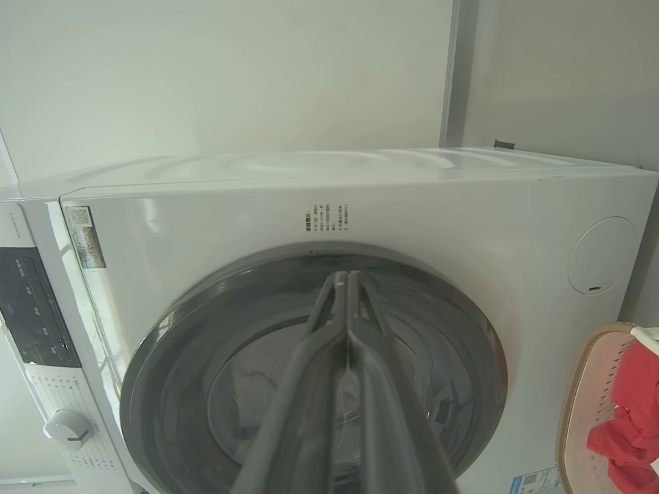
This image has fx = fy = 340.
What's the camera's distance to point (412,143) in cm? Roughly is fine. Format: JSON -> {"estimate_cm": 94}
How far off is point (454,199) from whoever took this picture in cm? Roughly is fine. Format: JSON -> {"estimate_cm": 39}
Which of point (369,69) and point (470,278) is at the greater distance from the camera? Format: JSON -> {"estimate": "point (369,69)"}
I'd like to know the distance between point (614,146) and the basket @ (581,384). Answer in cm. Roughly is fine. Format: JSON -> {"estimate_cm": 38}
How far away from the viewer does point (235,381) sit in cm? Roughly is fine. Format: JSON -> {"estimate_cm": 45}
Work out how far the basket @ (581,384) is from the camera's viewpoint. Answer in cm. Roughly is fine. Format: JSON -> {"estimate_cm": 38}
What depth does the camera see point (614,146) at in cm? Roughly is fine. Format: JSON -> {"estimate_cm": 49}
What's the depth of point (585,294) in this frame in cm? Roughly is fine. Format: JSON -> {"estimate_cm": 43}
